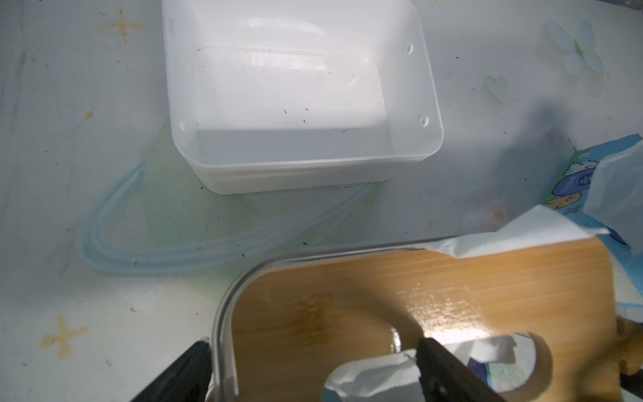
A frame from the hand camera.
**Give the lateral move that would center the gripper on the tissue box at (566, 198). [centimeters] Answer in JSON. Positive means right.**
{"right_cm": 27.0}

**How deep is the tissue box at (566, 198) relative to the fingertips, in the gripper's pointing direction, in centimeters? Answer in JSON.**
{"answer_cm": 16.1}

